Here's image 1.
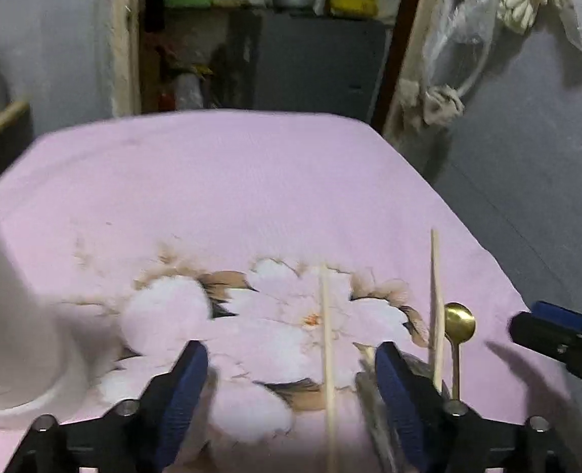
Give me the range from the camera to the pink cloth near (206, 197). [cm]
23 cm
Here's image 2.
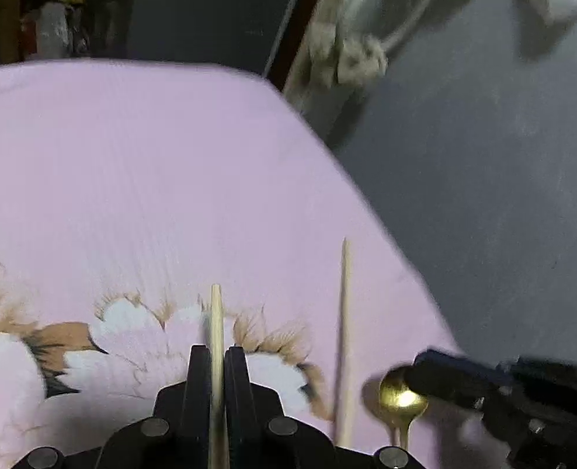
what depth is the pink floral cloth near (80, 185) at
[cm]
18 cm
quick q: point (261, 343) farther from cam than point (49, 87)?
Nope
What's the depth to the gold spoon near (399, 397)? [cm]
16 cm
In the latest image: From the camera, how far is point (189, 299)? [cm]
16 cm
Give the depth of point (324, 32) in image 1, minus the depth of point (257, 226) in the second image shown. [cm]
67 cm
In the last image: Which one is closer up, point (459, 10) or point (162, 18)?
Point (459, 10)
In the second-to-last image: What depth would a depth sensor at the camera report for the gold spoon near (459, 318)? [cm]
17 cm
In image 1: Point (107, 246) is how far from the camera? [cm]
18 cm
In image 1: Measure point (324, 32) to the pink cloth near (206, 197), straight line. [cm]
95 cm
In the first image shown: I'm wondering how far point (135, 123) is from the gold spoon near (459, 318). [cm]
38 cm
